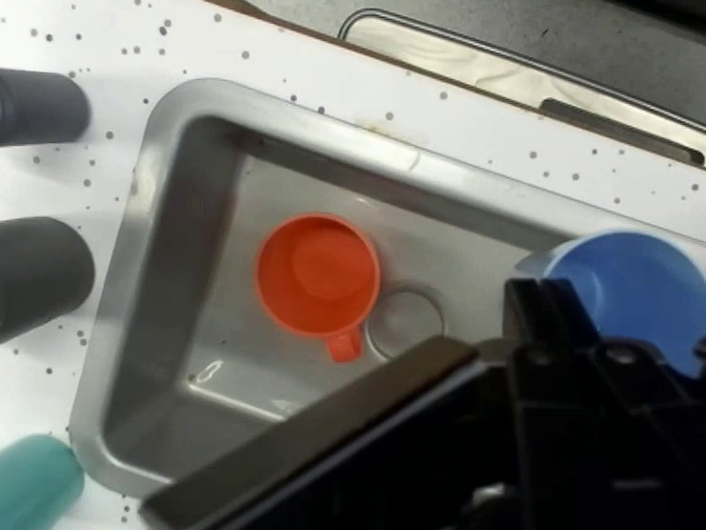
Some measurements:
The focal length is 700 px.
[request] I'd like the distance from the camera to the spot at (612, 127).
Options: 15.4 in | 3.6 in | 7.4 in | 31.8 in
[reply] 15.4 in
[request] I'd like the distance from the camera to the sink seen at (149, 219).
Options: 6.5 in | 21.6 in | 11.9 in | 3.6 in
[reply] 11.9 in
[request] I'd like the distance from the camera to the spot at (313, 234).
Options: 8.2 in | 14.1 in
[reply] 14.1 in
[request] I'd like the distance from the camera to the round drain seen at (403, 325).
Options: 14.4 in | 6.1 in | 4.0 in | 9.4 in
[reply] 14.4 in
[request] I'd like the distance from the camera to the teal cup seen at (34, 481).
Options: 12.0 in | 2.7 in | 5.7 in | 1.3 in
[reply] 12.0 in
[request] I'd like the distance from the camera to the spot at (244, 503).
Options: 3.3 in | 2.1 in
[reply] 3.3 in
